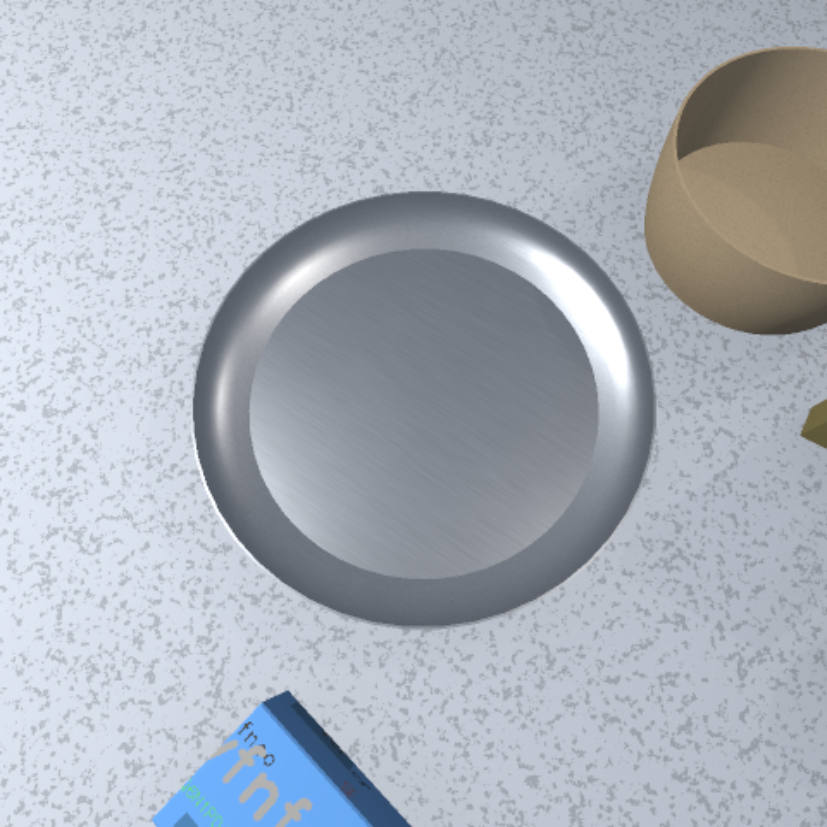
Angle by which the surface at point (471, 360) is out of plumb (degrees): 90
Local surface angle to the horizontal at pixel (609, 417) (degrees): 24
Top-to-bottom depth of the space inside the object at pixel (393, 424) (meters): 0.018
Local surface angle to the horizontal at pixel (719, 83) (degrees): 89
